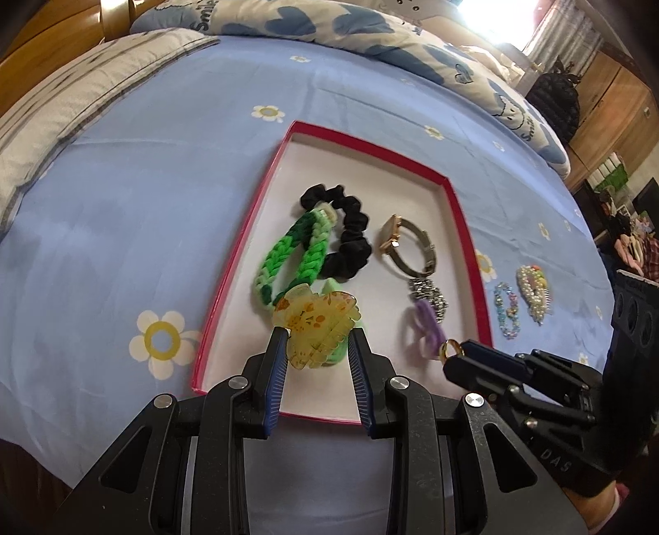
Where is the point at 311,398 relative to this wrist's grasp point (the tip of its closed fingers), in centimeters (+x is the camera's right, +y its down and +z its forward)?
(-0.4, 4.6, 1.7)

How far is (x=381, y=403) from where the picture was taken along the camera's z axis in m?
0.07

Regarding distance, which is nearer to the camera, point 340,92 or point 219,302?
point 219,302

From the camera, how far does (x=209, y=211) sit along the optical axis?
196 mm

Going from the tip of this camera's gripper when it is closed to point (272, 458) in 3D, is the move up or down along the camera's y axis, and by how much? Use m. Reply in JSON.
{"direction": "down", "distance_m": 0.078}

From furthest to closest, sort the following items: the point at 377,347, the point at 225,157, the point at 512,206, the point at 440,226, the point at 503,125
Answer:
the point at 503,125 → the point at 512,206 → the point at 440,226 → the point at 225,157 → the point at 377,347

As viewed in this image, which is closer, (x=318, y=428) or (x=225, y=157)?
(x=318, y=428)

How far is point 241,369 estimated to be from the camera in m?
0.14

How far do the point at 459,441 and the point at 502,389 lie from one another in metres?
0.08

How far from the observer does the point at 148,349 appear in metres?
0.13

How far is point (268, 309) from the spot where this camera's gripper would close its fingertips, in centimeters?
4.7

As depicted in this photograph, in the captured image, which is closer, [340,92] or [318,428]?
[318,428]

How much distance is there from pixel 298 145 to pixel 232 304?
205 mm

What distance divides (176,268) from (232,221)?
2.37 inches

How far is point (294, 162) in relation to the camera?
10.05 inches

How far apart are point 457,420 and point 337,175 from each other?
0.827 feet

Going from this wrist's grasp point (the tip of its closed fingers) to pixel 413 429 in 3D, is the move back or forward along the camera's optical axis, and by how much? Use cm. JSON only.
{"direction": "back", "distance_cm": 7.3}

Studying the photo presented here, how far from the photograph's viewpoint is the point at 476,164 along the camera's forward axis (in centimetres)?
40.1

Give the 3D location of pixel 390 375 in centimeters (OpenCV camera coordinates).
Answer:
(2.6, 3.8, 8.5)

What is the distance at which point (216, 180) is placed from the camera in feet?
0.70

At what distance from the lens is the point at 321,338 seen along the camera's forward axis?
4.47 inches

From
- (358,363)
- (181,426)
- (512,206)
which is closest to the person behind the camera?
(181,426)

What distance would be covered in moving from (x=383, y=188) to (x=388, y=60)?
677mm

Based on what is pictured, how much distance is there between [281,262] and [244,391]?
113mm

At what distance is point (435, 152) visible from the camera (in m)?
0.36

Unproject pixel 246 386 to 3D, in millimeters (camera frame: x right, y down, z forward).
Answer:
(-24, 38, 76)

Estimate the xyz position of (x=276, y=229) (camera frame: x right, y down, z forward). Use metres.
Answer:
(-0.034, -0.035, 0.206)
